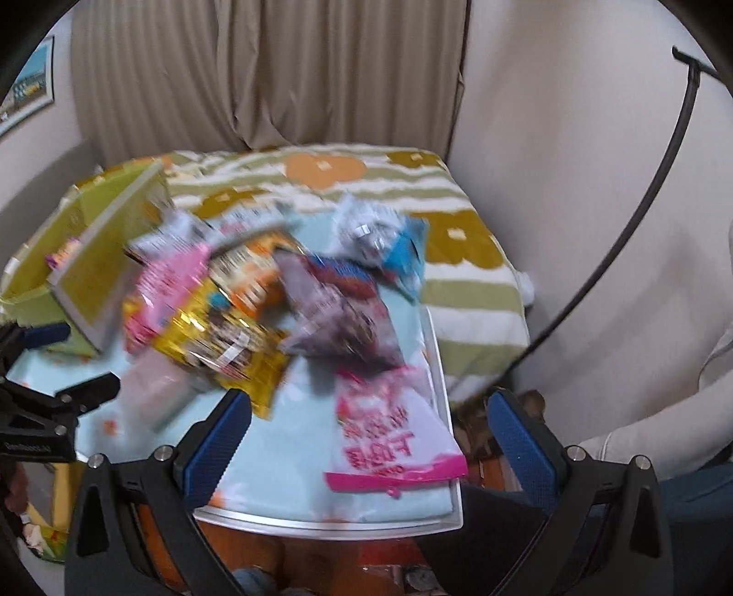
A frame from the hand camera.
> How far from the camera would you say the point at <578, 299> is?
355 millimeters
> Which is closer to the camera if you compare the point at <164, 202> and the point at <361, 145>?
the point at <164, 202>
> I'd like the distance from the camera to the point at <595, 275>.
309 millimeters
